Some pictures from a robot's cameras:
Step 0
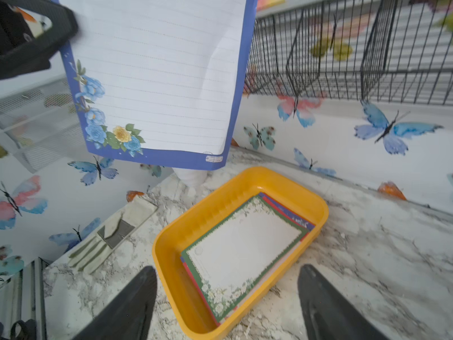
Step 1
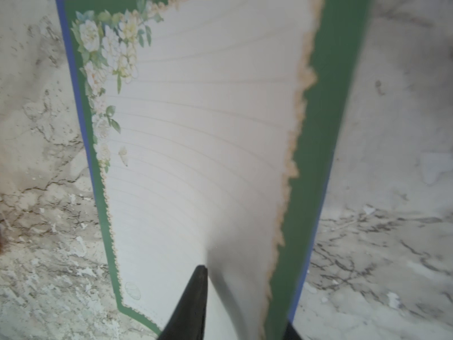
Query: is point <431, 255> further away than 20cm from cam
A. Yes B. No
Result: B
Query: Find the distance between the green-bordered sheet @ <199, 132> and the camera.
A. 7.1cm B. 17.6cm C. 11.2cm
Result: C
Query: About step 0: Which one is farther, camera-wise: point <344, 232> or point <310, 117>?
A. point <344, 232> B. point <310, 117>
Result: B
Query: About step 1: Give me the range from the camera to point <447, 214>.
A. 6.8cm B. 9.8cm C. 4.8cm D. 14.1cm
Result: B
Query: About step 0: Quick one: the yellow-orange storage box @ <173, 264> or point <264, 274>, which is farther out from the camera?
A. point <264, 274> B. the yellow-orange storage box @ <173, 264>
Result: B
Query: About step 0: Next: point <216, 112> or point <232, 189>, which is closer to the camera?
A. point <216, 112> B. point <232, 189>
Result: A
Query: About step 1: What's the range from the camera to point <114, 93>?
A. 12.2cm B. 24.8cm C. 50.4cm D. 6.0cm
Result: A
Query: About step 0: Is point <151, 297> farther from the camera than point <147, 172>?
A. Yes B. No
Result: B
